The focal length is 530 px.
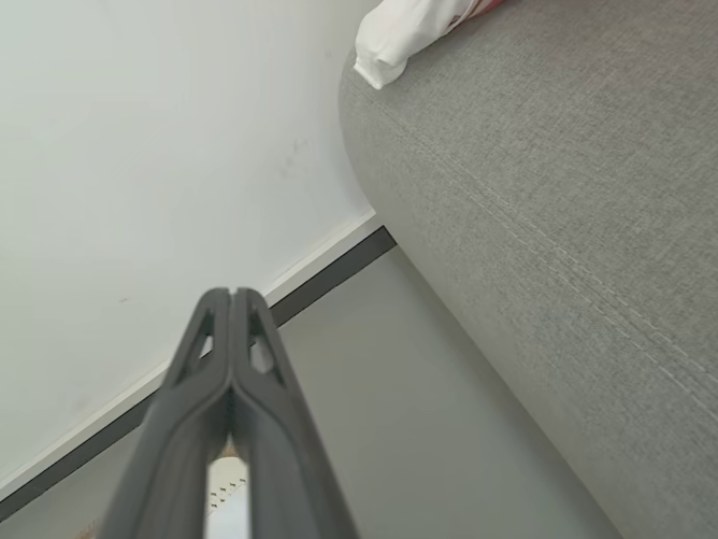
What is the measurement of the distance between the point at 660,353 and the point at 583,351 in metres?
0.03

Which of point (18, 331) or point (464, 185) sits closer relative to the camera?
point (464, 185)

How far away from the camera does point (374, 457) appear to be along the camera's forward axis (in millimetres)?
590

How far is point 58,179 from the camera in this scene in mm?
538

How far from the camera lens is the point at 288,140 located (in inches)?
24.37

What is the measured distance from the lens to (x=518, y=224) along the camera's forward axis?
0.26 m

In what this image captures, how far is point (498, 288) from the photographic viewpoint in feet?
0.90

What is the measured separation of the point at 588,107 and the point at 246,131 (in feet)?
1.39

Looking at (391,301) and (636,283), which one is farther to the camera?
(391,301)

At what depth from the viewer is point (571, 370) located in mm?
239

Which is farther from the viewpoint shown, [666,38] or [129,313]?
[129,313]

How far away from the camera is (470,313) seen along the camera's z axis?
1.051 ft

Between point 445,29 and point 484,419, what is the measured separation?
38.5 centimetres

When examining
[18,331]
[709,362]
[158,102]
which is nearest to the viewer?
[709,362]

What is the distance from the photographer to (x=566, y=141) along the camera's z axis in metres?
0.25

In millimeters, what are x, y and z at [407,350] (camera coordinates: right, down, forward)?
(54, 96, 656)

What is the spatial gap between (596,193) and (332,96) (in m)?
0.43

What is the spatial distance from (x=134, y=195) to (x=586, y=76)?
1.604 feet

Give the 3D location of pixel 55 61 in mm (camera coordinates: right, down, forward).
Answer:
(-302, -211, 473)

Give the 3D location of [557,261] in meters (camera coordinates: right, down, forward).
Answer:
(0.079, -0.003, 0.239)

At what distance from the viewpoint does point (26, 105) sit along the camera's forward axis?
48.4 centimetres

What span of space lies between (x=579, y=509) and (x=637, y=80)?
14.72 inches

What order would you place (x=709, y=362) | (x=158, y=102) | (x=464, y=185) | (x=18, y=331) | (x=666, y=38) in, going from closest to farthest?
(x=709, y=362) → (x=666, y=38) → (x=464, y=185) → (x=158, y=102) → (x=18, y=331)
